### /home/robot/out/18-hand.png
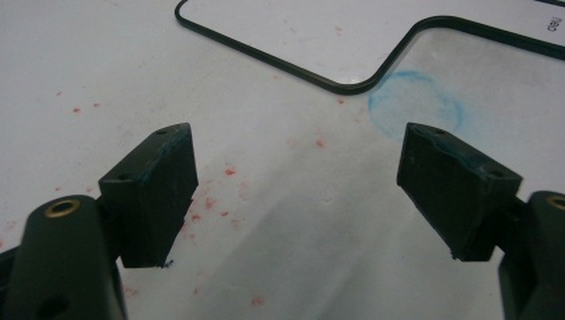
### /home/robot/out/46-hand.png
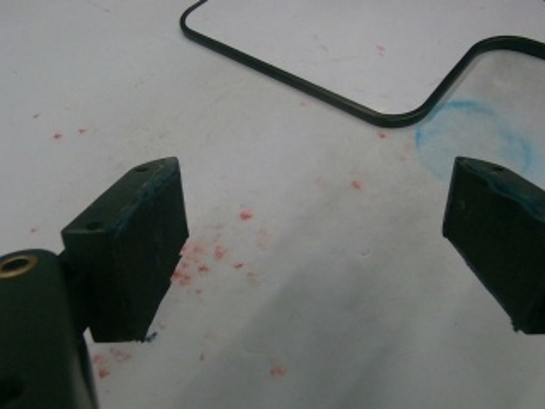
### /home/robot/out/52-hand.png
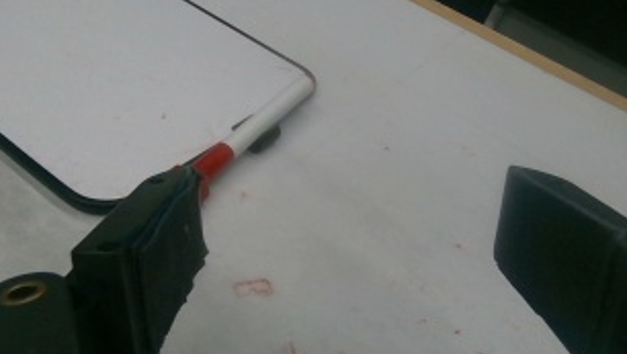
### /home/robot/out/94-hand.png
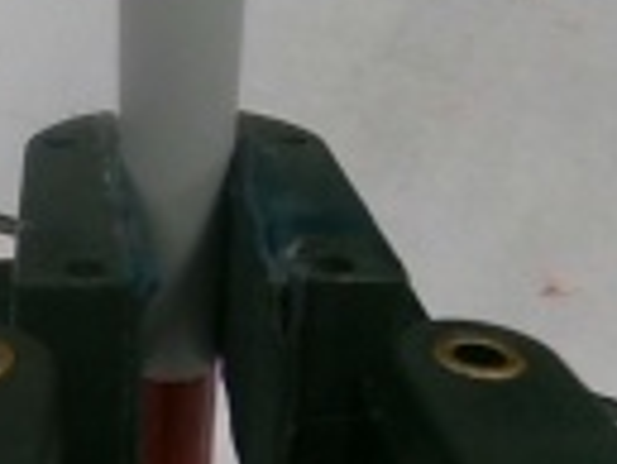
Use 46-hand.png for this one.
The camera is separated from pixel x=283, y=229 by 14.0 centimeters.
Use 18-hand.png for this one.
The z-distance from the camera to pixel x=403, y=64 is 16.1 centimeters.
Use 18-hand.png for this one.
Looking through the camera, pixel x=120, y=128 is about 16.0 centimeters away.
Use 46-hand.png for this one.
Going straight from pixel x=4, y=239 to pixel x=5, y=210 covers 1.5 centimeters.
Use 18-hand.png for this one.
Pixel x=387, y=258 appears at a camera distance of 11.1 centimeters.
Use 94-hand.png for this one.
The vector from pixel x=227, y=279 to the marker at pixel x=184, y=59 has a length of 2.3 centimeters.
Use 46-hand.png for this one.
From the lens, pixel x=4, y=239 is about 15.6 centimeters away.
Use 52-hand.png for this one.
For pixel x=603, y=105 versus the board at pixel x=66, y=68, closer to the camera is the board at pixel x=66, y=68.
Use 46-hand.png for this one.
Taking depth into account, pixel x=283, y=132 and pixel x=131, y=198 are 9.6 centimeters apart.
